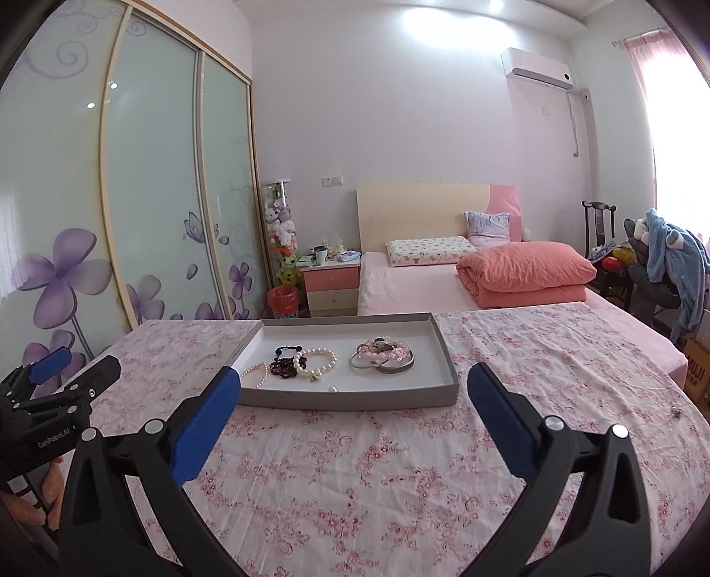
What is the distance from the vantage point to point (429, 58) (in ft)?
5.824

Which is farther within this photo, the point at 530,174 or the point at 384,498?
the point at 530,174

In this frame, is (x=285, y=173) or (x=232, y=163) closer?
(x=232, y=163)

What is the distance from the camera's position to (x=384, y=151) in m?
2.116

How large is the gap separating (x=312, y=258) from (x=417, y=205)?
98.2 cm

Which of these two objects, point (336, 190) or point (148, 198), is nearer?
point (148, 198)

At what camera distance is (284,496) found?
19.8 cm

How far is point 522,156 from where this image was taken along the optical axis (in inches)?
79.09

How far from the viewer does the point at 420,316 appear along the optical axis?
482 mm

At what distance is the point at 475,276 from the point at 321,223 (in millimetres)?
1472

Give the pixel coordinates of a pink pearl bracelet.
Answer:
[256, 372]

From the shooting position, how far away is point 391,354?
1.257ft

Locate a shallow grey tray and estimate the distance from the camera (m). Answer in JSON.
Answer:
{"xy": [355, 400], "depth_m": 0.301}

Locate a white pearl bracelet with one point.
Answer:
(316, 361)

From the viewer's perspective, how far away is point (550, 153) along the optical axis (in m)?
1.958

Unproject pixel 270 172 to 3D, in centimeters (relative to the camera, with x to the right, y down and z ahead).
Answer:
(-75.4, -102.9, 221.7)

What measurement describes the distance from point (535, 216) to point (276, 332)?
266.1 centimetres

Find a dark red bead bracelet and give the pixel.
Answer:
(286, 366)

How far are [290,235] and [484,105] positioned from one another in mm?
2139

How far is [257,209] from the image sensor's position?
2266mm

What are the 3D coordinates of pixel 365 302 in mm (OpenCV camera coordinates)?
(57, 72, 1430)
